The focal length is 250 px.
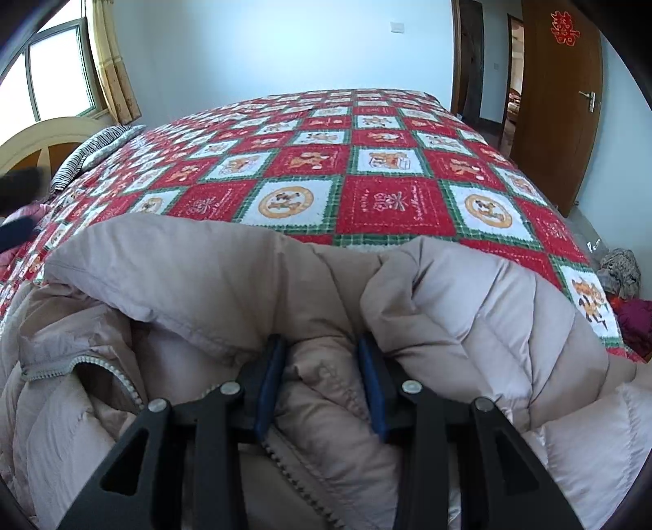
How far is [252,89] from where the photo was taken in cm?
144.0

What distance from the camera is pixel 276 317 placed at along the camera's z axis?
4.25 inches

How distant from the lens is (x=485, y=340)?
0.313ft

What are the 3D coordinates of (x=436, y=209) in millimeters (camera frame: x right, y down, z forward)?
(100, -59, 190)

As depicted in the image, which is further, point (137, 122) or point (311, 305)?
point (137, 122)

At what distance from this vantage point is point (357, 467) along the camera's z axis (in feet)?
0.21

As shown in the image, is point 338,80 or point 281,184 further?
point 338,80

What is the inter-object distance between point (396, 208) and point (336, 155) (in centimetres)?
12.8

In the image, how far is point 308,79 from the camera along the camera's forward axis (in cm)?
138.6

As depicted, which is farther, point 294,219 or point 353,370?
point 294,219

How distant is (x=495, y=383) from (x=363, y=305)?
0.07m

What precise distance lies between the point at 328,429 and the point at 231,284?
70 millimetres

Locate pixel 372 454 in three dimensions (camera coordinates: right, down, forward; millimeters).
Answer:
(17, 57, 65)

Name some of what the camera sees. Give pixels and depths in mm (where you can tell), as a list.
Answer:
- wooden headboard [45, 139]
- open brown door [558, 94]
- striped pillow [77, 158]
- floor [576, 223]
- zipper [102, 363]
- beige padded jacket [204, 277]: 101 mm

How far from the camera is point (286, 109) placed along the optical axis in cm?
55.3

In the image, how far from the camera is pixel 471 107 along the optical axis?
2.27 metres

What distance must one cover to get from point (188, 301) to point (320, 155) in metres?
0.25

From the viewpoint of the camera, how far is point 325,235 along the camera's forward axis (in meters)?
0.18
